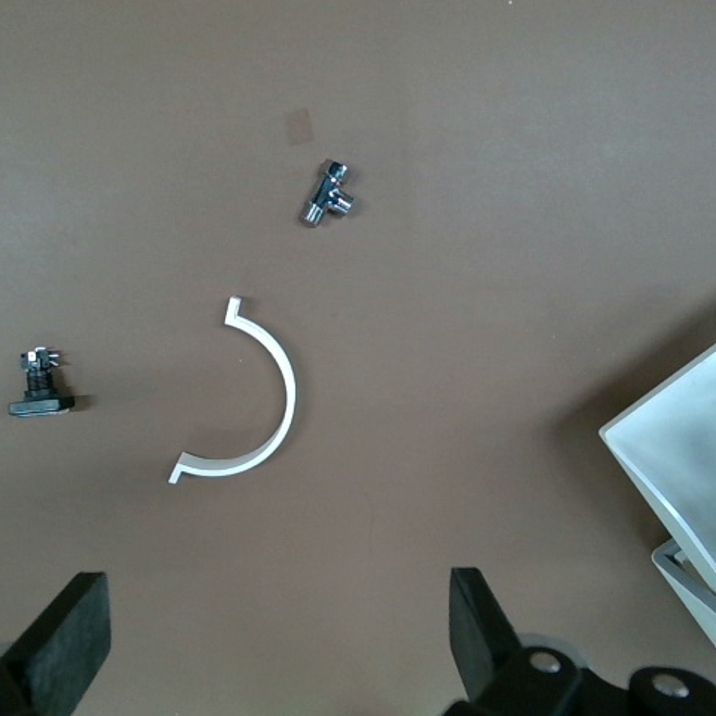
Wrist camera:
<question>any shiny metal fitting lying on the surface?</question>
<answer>Yes, near the top.</answer>
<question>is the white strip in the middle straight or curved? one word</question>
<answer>Curved</answer>
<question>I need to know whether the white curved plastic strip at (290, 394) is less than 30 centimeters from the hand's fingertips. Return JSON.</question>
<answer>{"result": false}</answer>
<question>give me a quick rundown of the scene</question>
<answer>A plain brownish surface seen from above, with a white arc-shaped strip near the middle, a shiny metal fitting above it and a small black and silver part at the left. White container-like objects poke in at the right edge. The dark gripper fingers show along the bottom.</answer>
